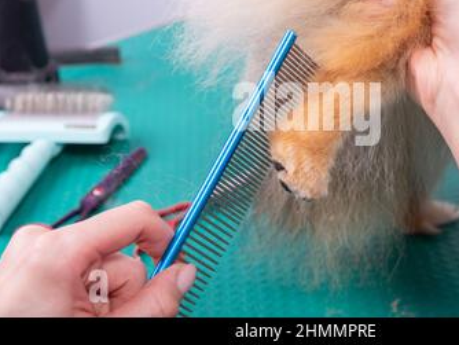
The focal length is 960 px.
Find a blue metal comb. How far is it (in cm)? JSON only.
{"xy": [235, 173], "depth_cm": 56.1}
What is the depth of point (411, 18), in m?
0.57
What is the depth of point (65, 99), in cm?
88.5
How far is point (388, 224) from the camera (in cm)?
66.8
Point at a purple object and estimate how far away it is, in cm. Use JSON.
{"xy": [105, 187], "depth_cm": 69.6}
